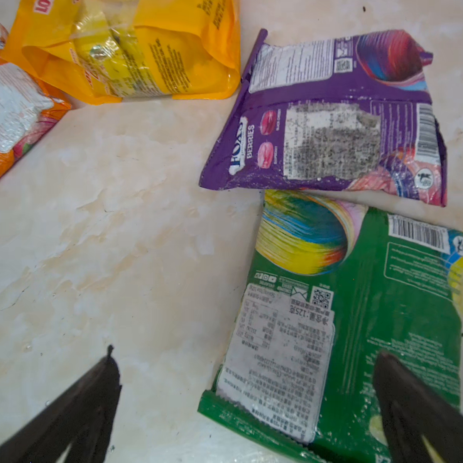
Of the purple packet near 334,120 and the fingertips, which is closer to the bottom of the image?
the fingertips
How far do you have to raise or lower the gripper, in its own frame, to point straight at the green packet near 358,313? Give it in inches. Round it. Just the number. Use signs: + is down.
1
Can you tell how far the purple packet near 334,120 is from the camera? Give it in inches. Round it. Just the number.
7
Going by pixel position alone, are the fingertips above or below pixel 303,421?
above
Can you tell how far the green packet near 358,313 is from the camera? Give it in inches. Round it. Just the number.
6
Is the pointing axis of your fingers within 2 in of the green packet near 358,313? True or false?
false
